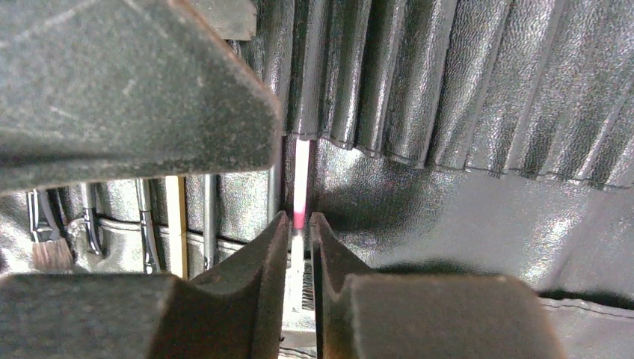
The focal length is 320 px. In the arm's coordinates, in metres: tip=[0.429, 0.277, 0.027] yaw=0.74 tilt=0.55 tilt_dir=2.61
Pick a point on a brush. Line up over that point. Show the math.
Brush: pixel (51, 250)
Going straight down, the gripper lands at: (301, 219)
Error right in the image ~ -0.147 m
Error up in the image ~ -0.031 m
Image right, in the arm's axes = (cos(yaw), sin(yaw)) = (cos(0.74), sin(0.74)) = (0.738, 0.674)
Image up, in the arm's axes = (-sin(yaw), cos(yaw)) = (-0.674, 0.738)
Move = error right * image right + error up * image up = -0.147 * (0.738, 0.674) + (-0.031) * (-0.674, 0.738) = (-0.088, -0.122) m
New position = tip + move = (0.429, 0.277) + (-0.088, -0.122) = (0.341, 0.155) m
Distance to move = sqrt((-0.088)**2 + (-0.122)**2) = 0.150 m
Lined up before moving (within 0.02 m)? 0.150 >= 0.02, so no
